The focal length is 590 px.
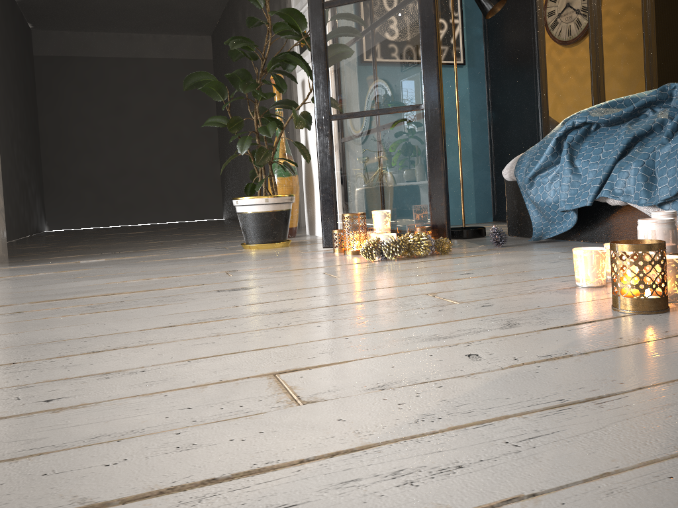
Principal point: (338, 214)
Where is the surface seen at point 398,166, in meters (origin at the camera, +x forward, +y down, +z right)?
(2.78, -0.23, 0.28)

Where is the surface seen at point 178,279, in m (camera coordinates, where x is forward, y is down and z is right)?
(2.15, 0.24, -0.59)

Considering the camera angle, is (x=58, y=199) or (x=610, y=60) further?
(x=58, y=199)

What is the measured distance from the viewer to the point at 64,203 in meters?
8.87

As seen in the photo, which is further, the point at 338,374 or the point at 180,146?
the point at 180,146

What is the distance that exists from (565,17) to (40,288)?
349 centimetres

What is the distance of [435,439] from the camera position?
641 millimetres

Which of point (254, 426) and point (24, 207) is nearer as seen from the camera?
point (254, 426)

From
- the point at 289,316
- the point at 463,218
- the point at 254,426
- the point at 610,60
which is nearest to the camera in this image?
the point at 254,426

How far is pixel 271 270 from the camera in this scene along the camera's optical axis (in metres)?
2.24

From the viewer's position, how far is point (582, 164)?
95.0 inches

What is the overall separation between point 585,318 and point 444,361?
0.40 metres

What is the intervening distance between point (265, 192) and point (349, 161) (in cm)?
67

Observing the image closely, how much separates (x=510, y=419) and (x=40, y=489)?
1.66ft

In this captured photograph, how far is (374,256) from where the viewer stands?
2322 millimetres

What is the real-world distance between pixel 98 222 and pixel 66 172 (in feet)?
2.90

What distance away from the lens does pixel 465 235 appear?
10.2ft

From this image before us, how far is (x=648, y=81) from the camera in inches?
162

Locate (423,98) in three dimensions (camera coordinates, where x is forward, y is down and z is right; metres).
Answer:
(2.70, -0.53, 0.39)

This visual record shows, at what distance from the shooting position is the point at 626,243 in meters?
1.26

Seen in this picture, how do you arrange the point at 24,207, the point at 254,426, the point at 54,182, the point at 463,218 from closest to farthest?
the point at 254,426 < the point at 463,218 < the point at 24,207 < the point at 54,182

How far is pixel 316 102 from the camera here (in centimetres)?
292

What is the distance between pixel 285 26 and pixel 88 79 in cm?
681
